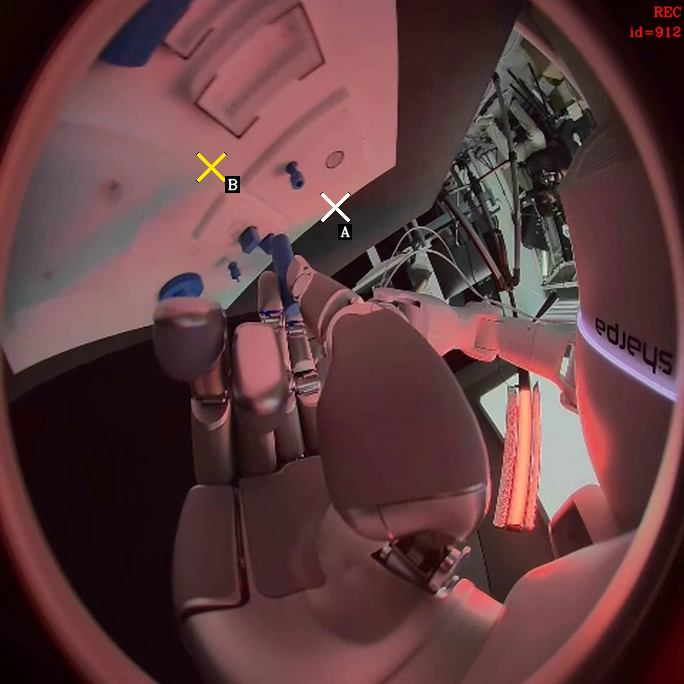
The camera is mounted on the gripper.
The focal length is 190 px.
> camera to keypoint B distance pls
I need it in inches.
4.2
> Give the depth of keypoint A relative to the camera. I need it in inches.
11.2
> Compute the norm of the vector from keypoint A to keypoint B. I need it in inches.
8.3
